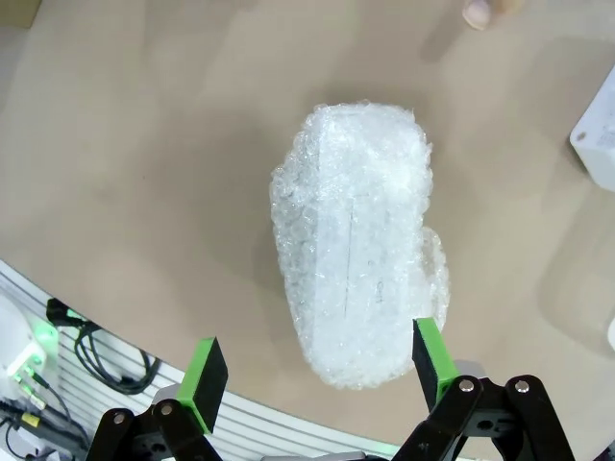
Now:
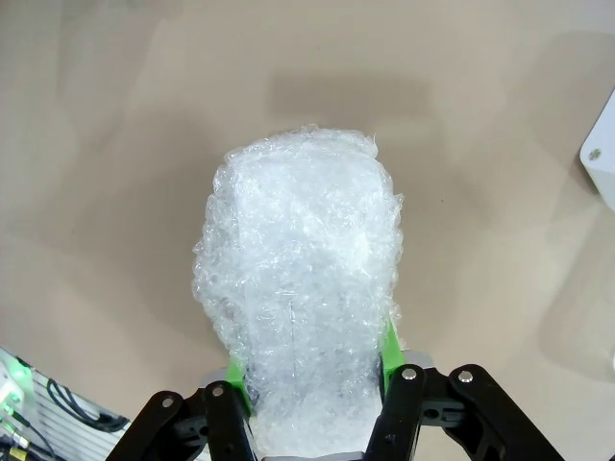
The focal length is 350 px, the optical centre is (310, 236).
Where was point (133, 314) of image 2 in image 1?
[188, 254]
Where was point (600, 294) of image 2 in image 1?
[592, 265]
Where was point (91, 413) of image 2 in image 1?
[114, 376]
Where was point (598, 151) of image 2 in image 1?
[584, 133]
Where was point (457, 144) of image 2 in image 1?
[467, 122]
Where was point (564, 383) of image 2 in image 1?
[562, 350]
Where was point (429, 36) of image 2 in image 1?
[446, 37]
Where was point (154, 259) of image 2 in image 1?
[215, 204]
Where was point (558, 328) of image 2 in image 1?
[555, 292]
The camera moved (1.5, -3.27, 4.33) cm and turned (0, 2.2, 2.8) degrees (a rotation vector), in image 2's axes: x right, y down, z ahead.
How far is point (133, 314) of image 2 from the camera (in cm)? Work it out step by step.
In image 1: (188, 254)
Lens distortion: too large to triangulate
Depth ≈ 20.1 cm
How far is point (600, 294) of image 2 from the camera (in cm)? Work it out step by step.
In image 1: (592, 265)
Lens distortion: too large to triangulate
Depth ≈ 20.8 cm
